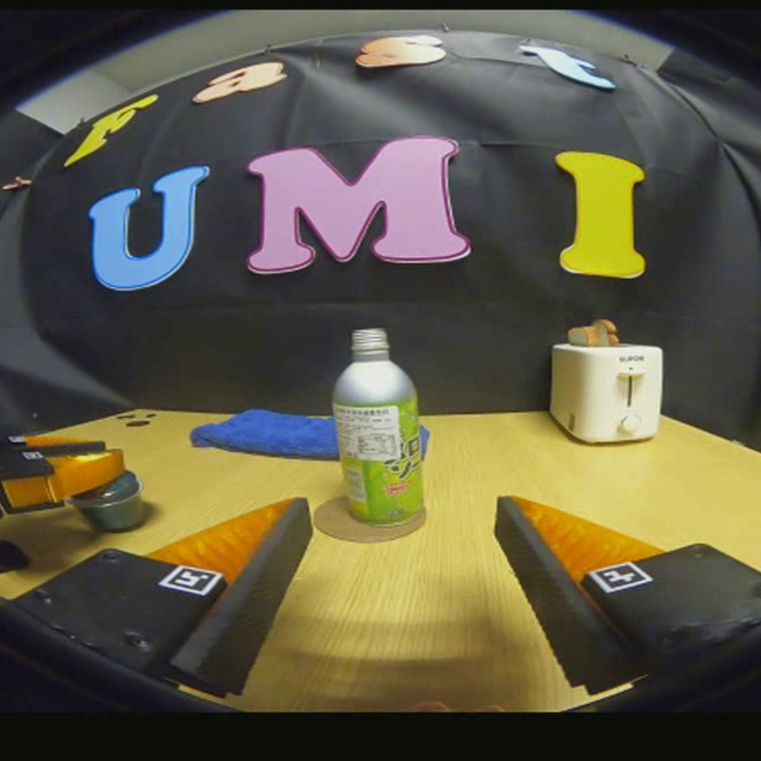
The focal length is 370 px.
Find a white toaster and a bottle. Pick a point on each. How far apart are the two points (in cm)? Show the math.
White toaster: pixel (606, 377), depth ~ 45.4 cm
Bottle: pixel (377, 405), depth ~ 27.5 cm
Gap across the image ~ 30.5 cm
Depth gap = 45.4 - 27.5 = 17.9 cm
Total distance = sqrt(gap across the image**2 + depth gap**2) = sqrt(30.5**2 + 17.9**2) = 35.4 cm
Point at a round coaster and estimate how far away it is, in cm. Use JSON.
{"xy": [335, 520], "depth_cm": 31.0}
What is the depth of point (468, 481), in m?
0.397
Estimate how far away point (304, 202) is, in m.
0.575
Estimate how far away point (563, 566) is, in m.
0.082
